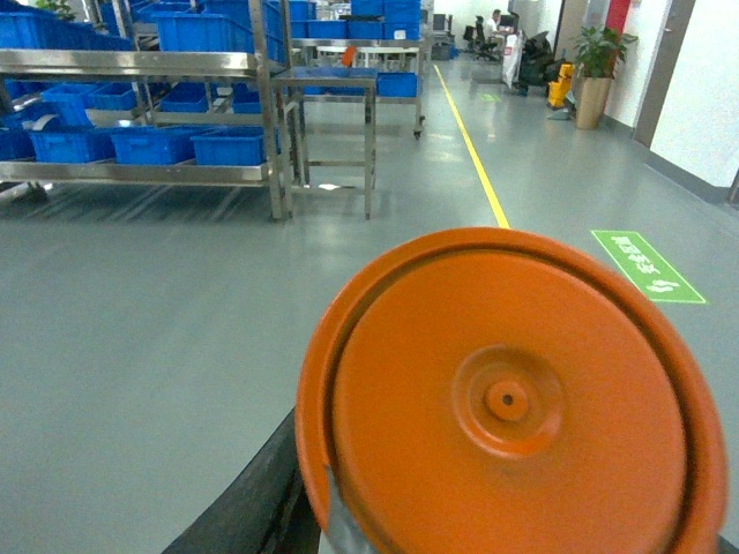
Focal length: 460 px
Question: Estimate how far pixel [516, 251] lies from the orange cap near [508, 398] in the physical scene. Report lengths in millimeters. Roughly is fine. Leave out the unit.
Answer: 23

Question: Report the depth value at the orange cap near [508, 398]. Report lengths in millimeters. Roughly is fine. Leave out the unit.
Answer: 71

Question: Say whether pixel [478, 292] is located less than 50mm from the camera that shot this. Answer yes or no.
Answer: No.

Question: depth from camera for pixel [491, 405]
Report lengths in millimeters. Roughly is fine. Leave out the unit.
Answer: 71

Question: How far into the scene is pixel [676, 424], counting from the camera? Report lengths in millimeters. Roughly is fine. Leave out the unit.
Answer: 66

